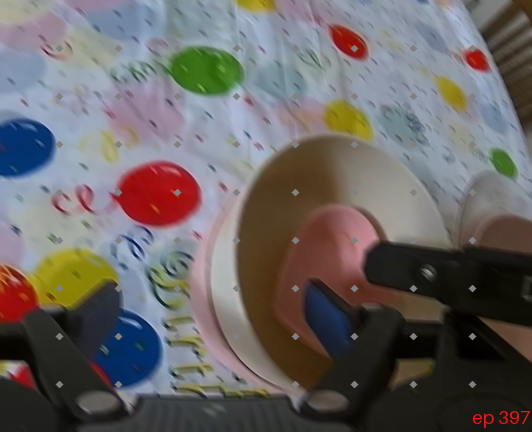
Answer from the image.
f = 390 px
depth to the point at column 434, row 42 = 16.5 inches
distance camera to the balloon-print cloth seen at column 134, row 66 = 9.5 inches
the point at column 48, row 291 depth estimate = 7.1 inches
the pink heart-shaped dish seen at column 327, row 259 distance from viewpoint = 6.9 inches
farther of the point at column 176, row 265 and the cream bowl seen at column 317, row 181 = the point at column 176, row 265
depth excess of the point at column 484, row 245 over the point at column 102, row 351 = 3.5 inches
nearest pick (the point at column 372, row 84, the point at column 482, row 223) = the point at column 482, row 223
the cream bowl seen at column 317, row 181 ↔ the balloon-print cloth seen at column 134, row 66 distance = 6.3 inches
